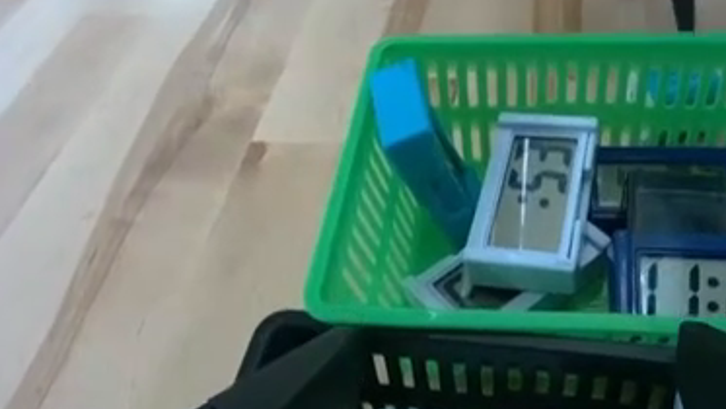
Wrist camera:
(1) Compute the depth of the surface at (347, 191) in camera coordinates. Give it in cm. Tell me briefly.
Solution: Maybe 18.2 cm.
(2) Figure out whether the surface at (290, 281) or the surface at (670, 184) is nearer the camera. Tell me briefly.
Solution: The surface at (670, 184) is closer.
(3) Quick one: depth of the surface at (403, 158)? Give it in cm. Tell me briefly.
Solution: Close to 18.8 cm.
(4) distance from camera to the surface at (187, 396)? Give it in cm. Tell me briefly.
Solution: It's 21.3 cm away.
(5) Depth estimate for the surface at (582, 78), please. Give it in cm. Tell me briefly.
Solution: It's 21.2 cm away.
(6) please estimate depth for the surface at (656, 378)
Give it in cm. Tell me briefly.
Solution: The camera is 13.6 cm from the surface at (656, 378).
(7) The surface at (582, 78) to the surface at (403, 158), how far? Give it in cm. Tell me briefly.
Solution: The distance is about 7.4 cm.
